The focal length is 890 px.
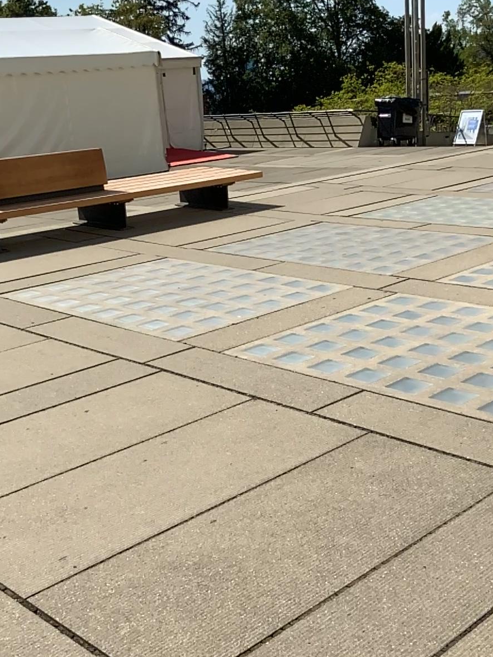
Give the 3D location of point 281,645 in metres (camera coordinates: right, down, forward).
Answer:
(0.10, 0.88, 2.44)

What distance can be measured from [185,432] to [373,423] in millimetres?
871

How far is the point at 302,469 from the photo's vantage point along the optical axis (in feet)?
11.8

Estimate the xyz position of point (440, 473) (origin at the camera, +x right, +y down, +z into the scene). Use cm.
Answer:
(77, 57, 347)

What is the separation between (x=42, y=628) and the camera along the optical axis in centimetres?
262

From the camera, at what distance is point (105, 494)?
3.49 meters

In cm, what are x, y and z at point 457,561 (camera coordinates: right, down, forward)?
(68, 75, 280)

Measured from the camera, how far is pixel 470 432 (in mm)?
3866

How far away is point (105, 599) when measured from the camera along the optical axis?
2.74 m

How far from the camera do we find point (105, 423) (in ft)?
13.9

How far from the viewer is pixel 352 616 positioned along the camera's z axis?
2.55 m

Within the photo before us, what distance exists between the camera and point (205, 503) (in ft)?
11.0

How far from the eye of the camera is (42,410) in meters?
4.55
